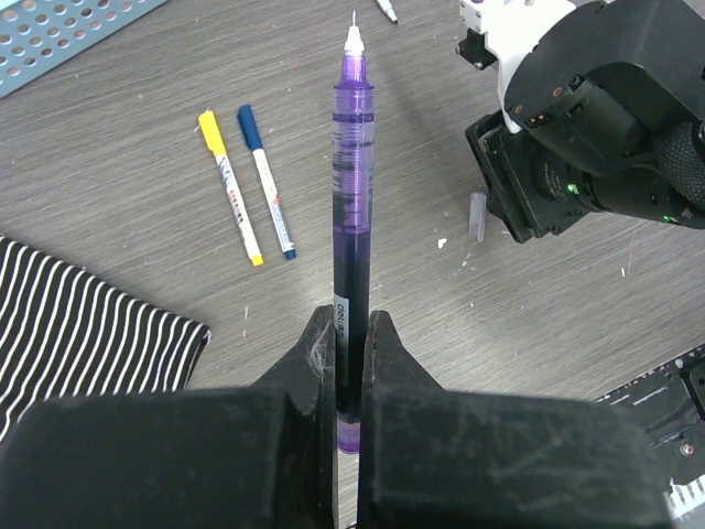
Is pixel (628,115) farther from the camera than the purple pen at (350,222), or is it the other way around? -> pixel (628,115)
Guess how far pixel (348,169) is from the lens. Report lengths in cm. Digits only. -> 9.8
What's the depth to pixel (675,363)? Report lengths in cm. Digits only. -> 41.4
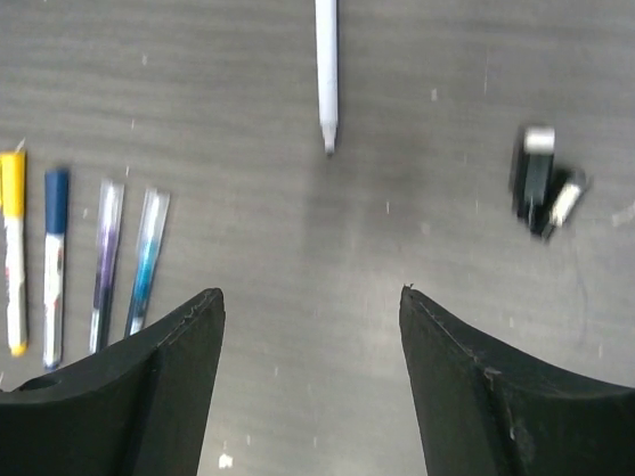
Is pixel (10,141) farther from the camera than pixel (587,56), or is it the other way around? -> pixel (10,141)
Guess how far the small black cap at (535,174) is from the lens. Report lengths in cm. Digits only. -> 19.7
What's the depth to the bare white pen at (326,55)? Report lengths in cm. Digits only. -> 21.1
